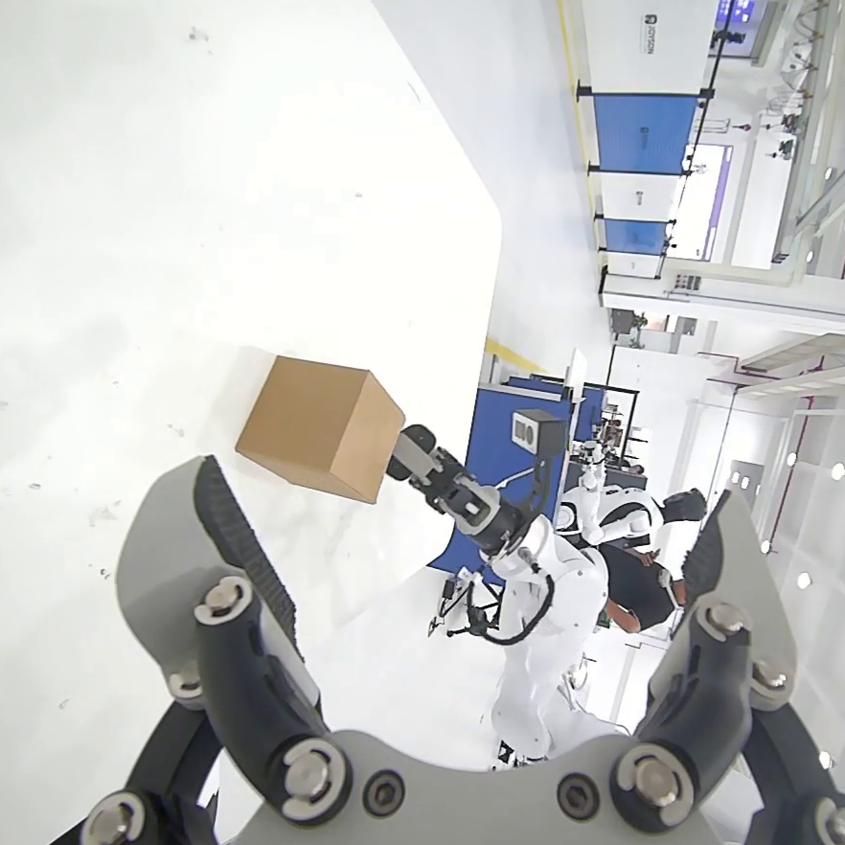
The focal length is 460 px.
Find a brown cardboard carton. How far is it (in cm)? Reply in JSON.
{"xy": [321, 426], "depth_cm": 32.6}
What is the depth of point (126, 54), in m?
0.200
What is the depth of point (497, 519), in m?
0.449
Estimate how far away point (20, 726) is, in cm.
21.7
